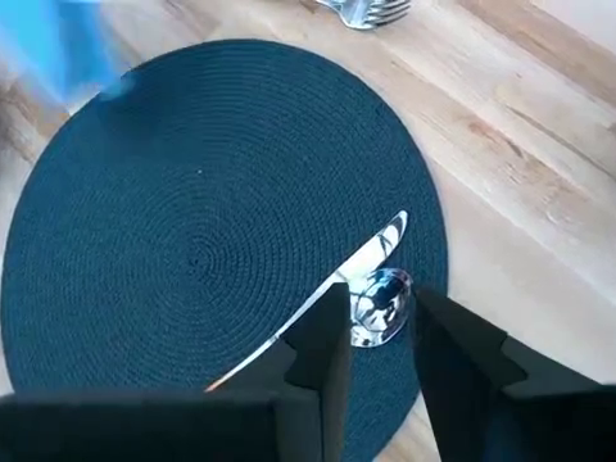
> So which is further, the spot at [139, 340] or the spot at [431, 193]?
the spot at [139, 340]
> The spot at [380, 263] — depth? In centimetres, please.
~28.9 centimetres
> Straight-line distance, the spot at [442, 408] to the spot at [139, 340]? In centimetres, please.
~31.0 centimetres
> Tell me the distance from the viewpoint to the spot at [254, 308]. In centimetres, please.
~31.4 centimetres
